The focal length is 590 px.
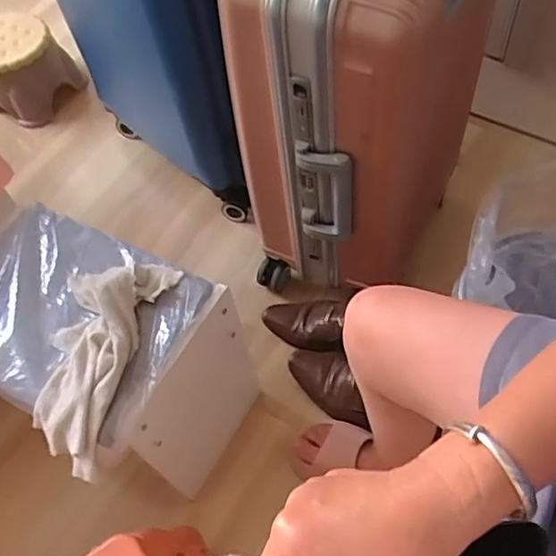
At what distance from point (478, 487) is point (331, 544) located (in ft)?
0.22

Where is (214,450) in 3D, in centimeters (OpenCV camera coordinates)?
(-10.8, 29.6, 98.9)

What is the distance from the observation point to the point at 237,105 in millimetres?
844

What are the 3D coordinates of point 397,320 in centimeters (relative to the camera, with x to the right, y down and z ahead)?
(11.3, 4.1, 54.8)

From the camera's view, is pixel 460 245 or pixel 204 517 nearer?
pixel 204 517

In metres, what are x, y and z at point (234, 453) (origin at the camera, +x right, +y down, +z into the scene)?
(-0.074, 0.302, 0.989)

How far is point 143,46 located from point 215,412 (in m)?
0.62

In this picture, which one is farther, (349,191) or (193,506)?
(193,506)

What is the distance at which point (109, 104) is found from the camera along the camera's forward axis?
139.1 cm

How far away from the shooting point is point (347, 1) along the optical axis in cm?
64.2

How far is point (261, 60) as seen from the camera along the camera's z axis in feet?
2.39

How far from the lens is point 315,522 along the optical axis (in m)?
0.24

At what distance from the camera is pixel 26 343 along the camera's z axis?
72.2cm

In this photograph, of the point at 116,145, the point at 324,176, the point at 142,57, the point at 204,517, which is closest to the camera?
the point at 324,176

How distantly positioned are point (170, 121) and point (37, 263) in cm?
45.9

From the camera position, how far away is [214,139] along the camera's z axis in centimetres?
113.8

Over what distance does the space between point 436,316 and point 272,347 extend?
60.8 cm

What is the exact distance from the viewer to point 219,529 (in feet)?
3.06

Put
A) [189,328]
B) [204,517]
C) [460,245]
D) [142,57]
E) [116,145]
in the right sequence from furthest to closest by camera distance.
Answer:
[116,145], [460,245], [142,57], [204,517], [189,328]

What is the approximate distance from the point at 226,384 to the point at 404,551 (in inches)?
30.87

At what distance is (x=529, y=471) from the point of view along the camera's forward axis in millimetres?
242

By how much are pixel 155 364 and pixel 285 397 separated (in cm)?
40.2
